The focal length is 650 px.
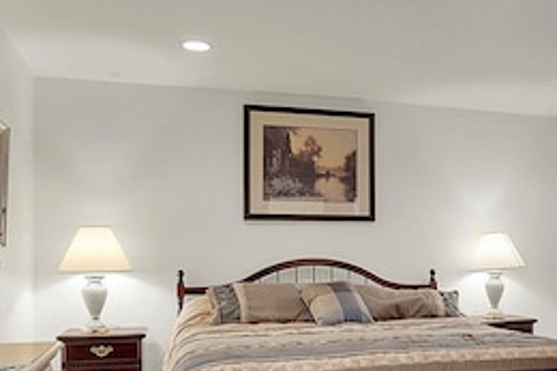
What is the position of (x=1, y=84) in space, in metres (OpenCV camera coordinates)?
(-1.51, -0.54, 4.07)

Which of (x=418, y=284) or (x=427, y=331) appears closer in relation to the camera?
(x=427, y=331)

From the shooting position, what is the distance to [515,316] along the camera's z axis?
5284 millimetres

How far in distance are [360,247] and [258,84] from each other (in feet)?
4.89

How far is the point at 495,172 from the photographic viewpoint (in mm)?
5530

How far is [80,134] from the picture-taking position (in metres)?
5.07

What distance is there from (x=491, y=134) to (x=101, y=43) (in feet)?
10.5

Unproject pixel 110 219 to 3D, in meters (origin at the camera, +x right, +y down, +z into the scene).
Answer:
(-1.18, 0.28, 5.04)

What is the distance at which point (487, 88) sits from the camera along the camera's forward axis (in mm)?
4884

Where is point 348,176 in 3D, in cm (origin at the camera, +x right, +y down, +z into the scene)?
(58, -6, 524)

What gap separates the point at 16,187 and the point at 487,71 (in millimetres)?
3191

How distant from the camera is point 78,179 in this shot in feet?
16.5

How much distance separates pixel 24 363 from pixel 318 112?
366cm

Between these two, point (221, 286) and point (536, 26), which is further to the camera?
point (221, 286)

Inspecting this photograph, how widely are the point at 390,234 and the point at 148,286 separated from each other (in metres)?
1.92

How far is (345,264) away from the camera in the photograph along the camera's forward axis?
514 centimetres

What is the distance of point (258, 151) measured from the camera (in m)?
5.17

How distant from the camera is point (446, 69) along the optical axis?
4.44 m

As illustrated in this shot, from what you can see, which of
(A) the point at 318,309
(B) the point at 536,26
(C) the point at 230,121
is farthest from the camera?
(C) the point at 230,121

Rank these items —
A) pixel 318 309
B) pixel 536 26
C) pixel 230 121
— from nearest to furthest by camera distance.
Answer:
pixel 536 26
pixel 318 309
pixel 230 121

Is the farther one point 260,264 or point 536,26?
point 260,264

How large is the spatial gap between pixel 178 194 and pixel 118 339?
1198 millimetres

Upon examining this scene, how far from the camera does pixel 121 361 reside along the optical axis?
4.44 m
